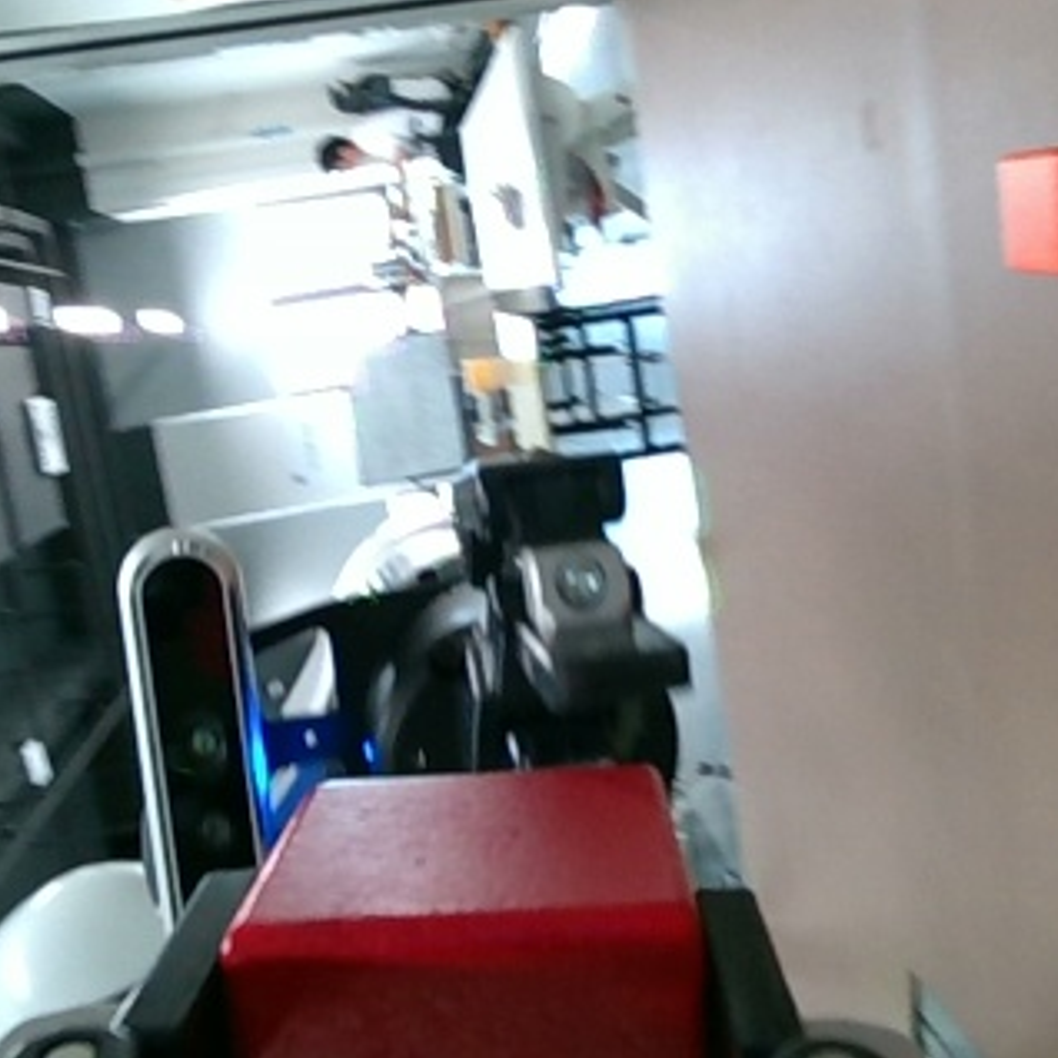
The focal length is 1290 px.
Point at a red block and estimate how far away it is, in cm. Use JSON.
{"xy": [460, 956], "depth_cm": 12.9}
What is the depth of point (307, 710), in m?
0.336
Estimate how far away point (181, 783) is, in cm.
30.4
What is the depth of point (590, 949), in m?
0.130
